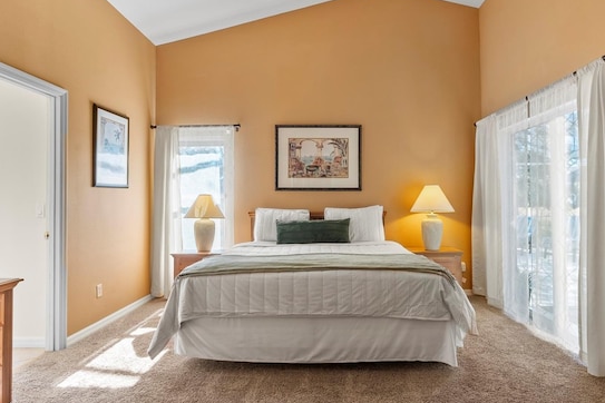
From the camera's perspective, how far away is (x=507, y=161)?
384 centimetres

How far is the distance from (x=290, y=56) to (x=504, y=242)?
3155 millimetres

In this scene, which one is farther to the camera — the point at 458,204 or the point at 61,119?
the point at 458,204

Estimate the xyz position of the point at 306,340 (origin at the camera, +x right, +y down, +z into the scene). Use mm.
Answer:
(33, 918, 2633)

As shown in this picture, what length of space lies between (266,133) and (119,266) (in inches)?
83.8

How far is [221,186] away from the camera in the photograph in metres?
4.72

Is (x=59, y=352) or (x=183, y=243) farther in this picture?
(x=183, y=243)

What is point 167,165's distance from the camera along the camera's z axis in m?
4.64

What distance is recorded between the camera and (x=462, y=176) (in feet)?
15.2

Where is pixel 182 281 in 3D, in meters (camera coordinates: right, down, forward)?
(-0.80, 0.53, 2.70)

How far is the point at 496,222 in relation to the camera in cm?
401

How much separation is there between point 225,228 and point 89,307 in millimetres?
1629

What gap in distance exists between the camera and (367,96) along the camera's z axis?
4649mm

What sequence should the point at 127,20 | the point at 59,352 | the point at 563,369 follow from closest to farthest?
1. the point at 563,369
2. the point at 59,352
3. the point at 127,20

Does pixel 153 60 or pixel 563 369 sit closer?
pixel 563 369

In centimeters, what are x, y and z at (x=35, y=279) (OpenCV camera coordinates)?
(-212, 62, 326)

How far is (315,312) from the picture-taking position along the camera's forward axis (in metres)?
2.59

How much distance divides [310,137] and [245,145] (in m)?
0.78

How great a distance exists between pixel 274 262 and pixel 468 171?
9.69ft

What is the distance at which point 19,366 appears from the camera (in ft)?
9.18

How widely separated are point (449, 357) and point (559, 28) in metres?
2.67

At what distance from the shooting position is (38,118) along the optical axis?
316 cm

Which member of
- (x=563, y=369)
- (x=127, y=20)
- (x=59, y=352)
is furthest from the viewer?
(x=127, y=20)
